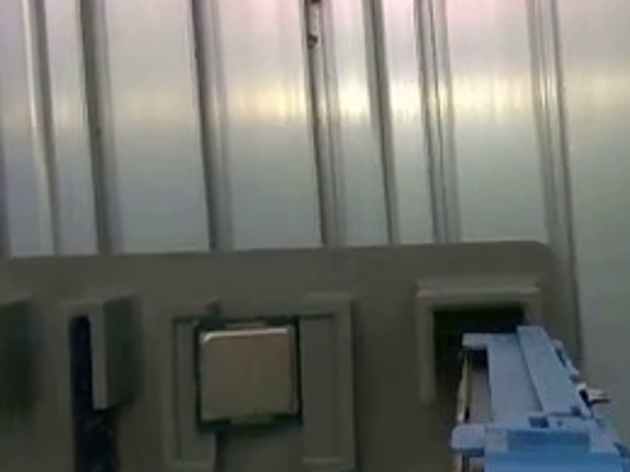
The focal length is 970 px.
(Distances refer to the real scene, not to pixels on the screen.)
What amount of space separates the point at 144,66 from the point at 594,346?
7.38 inches

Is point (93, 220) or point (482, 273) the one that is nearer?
point (482, 273)

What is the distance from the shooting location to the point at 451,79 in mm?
338

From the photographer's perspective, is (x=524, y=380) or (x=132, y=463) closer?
(x=524, y=380)

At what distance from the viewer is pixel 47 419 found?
353 mm

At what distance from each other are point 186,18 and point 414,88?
0.09m

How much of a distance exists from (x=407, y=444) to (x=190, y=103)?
0.465 feet

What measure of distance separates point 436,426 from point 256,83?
0.14 metres

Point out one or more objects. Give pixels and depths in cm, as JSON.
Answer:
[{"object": "processor chip", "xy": [246, 368], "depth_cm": 33.4}, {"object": "memory stick", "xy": [91, 461], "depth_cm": 33.9}]

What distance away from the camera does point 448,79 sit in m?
0.34

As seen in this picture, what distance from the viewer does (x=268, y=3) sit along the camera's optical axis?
34.8 centimetres

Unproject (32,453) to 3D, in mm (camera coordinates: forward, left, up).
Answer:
(354, 96, -75)

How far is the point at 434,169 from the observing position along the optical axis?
13.43 inches

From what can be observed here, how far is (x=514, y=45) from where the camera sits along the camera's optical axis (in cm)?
33.4

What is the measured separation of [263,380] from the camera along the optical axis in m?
0.33

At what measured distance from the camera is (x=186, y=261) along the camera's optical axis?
34.6cm

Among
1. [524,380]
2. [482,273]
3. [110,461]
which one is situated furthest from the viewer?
[110,461]

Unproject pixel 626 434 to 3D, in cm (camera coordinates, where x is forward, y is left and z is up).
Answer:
(32.9, -10.9, -7.0)
